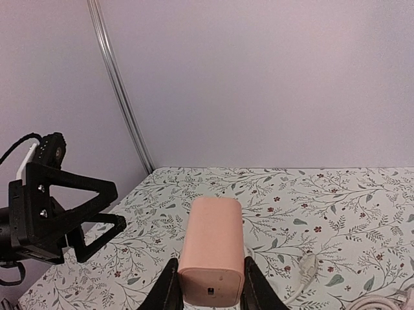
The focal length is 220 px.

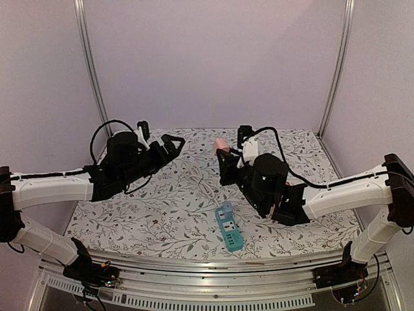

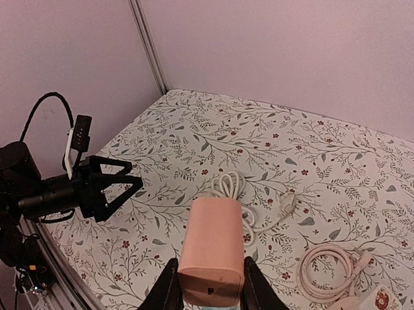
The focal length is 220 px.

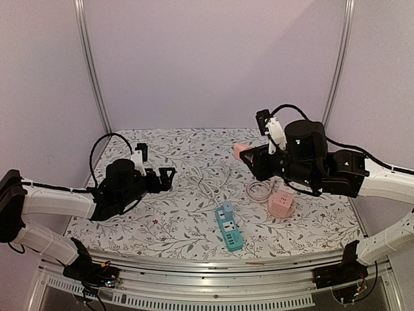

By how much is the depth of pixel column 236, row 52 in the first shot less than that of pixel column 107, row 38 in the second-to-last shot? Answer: 10.7 cm.
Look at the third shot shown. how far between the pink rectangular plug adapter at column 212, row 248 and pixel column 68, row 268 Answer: 51.1 cm.
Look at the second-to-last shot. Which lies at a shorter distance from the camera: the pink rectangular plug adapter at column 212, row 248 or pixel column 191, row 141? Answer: The pink rectangular plug adapter at column 212, row 248.
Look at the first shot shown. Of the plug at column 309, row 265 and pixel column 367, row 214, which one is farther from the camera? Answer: Pixel column 367, row 214.
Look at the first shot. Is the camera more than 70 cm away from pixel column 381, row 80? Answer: No.
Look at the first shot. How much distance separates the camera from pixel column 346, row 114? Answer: 47.2 cm.
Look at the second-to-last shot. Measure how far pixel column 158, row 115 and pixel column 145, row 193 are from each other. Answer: 33.7 cm.
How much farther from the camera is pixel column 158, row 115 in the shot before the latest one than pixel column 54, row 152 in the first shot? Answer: 55.5 cm.
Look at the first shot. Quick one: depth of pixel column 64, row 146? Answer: 23.6 cm.
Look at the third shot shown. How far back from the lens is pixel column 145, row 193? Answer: 52.3 cm.
